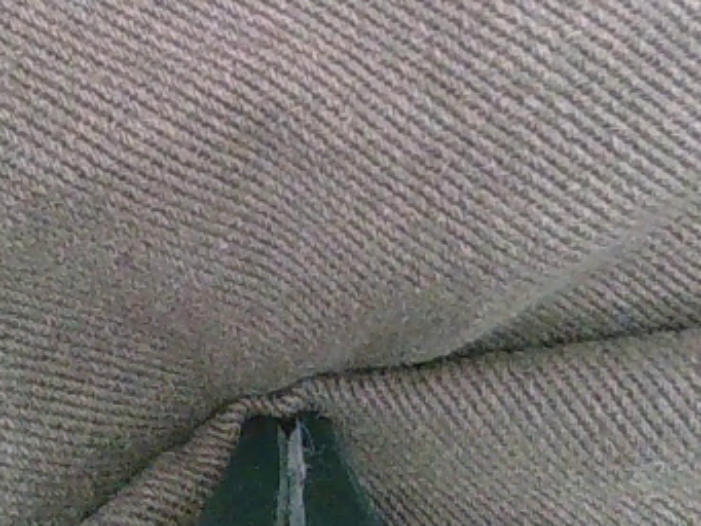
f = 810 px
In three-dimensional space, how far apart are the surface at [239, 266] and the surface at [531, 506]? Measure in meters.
0.042

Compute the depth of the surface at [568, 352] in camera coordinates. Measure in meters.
0.094

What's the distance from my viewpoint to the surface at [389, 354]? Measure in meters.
0.092

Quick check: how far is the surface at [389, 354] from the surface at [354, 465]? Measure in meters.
0.013

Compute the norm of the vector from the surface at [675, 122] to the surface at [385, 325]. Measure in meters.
0.036

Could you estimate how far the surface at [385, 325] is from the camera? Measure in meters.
0.089

